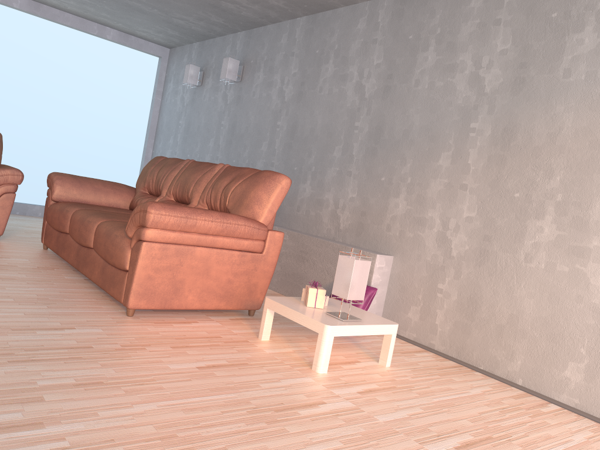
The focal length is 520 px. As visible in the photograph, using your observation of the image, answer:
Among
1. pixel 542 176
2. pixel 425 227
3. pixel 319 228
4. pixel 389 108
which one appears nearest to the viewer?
pixel 542 176

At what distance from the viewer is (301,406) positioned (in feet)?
6.84

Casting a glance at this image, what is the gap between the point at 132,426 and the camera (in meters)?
1.67

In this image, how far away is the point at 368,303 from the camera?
11.5ft

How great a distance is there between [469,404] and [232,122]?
3.97 m

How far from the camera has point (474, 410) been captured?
2.41 meters

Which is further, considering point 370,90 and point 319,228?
point 319,228

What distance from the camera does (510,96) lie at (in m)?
3.13

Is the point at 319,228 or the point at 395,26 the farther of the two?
the point at 319,228

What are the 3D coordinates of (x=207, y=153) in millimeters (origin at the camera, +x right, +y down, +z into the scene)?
(-1058, -811, 5922)

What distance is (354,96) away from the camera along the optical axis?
13.7ft

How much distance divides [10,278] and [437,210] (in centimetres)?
274

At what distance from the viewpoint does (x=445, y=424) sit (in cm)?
218

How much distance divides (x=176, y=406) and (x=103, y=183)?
3117 millimetres

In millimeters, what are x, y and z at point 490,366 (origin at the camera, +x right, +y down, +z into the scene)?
(1114, 829, 3044)

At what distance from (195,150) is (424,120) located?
330 centimetres

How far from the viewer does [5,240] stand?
14.5ft

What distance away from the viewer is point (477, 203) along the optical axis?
10.6 feet

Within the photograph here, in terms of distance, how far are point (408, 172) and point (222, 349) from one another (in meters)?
1.86

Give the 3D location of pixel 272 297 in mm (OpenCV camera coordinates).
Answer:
(-154, 409, 2937)

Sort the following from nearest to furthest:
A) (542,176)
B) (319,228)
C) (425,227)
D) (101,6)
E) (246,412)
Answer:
1. (246,412)
2. (542,176)
3. (425,227)
4. (319,228)
5. (101,6)

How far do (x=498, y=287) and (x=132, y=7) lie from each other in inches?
184

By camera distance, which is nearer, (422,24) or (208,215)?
(208,215)
